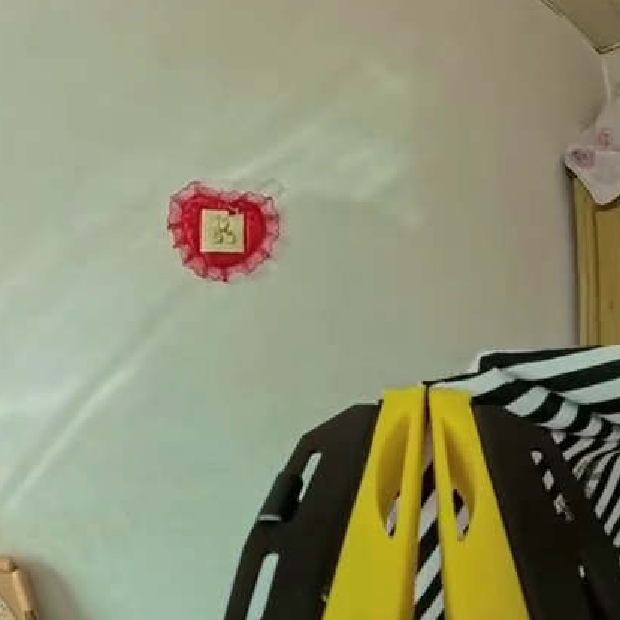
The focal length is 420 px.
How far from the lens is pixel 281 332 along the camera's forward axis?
1248mm

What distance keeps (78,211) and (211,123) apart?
1.458 feet

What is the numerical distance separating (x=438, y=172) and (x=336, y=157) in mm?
407

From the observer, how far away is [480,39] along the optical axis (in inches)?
64.85

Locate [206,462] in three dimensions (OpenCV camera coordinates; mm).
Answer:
(-302, 404, 1125)

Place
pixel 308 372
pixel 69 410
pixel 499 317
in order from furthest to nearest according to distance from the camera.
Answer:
pixel 499 317, pixel 308 372, pixel 69 410

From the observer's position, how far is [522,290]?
1.62m

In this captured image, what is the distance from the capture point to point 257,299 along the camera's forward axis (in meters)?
1.23

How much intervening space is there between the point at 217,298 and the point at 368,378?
52.8 centimetres

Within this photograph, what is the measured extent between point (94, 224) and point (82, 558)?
87.4 centimetres

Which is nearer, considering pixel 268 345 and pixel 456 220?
pixel 268 345

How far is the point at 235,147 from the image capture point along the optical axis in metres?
1.25

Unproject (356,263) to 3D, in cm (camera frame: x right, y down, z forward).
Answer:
(14.3, -14.9, 135.4)

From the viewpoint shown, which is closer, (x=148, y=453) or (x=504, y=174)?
(x=148, y=453)

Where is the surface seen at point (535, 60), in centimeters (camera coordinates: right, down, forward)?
(103.0, -134.8, 178.9)

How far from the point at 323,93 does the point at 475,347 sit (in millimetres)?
1058

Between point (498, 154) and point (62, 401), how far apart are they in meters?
1.77

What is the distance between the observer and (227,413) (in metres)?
1.17

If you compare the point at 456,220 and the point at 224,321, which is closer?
the point at 224,321

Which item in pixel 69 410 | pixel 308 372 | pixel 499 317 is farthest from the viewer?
pixel 499 317

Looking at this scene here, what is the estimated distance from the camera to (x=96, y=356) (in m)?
1.06

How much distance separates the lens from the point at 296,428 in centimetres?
122.7

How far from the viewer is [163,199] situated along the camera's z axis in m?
1.17
